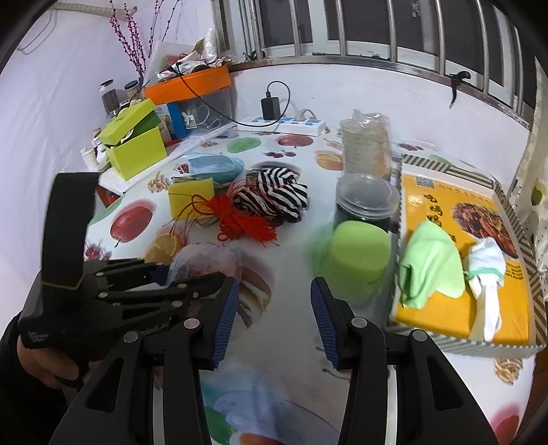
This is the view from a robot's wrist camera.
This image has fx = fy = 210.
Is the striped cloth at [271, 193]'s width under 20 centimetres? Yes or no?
Yes.
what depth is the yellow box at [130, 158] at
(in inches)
17.2 inches.
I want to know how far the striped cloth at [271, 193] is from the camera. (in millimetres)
242 millimetres.
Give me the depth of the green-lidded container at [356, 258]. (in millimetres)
142 millimetres.
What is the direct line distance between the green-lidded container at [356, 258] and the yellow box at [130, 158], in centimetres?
56.3 centimetres.
